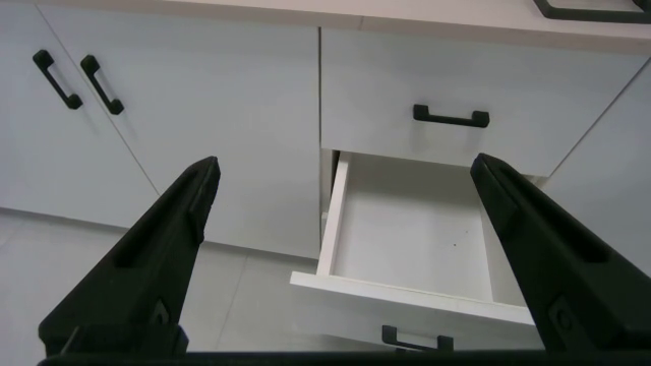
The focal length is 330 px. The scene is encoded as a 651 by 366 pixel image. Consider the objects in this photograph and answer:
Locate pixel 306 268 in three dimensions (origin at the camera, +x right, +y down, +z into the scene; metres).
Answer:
(-0.054, 0.237, 0.988)

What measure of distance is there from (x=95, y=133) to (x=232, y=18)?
0.428 m

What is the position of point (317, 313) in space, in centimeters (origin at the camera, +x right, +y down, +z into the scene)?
(-1.1, 18.6, 49.7)

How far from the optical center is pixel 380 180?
2.468ft

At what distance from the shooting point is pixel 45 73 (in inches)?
20.98

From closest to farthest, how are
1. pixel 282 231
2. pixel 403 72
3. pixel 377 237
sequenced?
pixel 403 72, pixel 377 237, pixel 282 231

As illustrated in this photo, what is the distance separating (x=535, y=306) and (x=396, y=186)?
66.0 cm

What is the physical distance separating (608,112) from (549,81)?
3.89 inches

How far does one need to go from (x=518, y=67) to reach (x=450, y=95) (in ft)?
0.277

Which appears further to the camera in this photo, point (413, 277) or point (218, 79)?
point (413, 277)

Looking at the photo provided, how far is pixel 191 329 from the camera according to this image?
884mm

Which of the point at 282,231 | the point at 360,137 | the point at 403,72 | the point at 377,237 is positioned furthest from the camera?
the point at 282,231

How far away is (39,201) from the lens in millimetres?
925

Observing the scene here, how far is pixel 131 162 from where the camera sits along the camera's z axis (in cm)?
70.3

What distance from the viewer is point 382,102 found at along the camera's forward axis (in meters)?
0.485

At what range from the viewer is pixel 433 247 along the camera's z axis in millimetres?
661

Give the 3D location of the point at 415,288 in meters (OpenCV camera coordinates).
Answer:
(0.164, 0.182, 0.610)

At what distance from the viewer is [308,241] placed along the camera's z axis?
83.1cm

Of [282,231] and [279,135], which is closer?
[279,135]

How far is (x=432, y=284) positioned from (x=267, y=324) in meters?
0.487

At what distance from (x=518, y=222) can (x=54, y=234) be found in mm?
1334

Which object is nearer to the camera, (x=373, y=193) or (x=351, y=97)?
(x=351, y=97)

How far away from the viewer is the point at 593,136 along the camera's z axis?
1.555 ft
